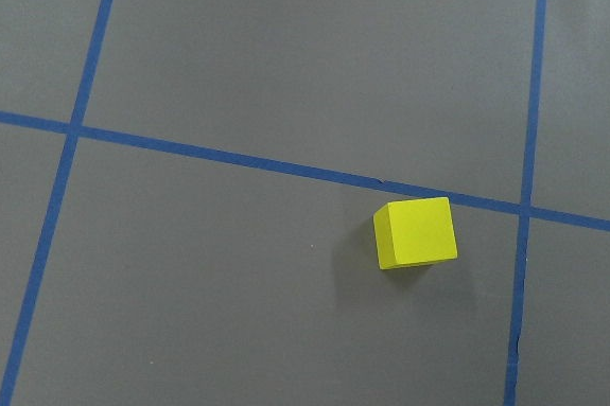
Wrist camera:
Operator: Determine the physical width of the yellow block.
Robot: Around 6.3 cm.
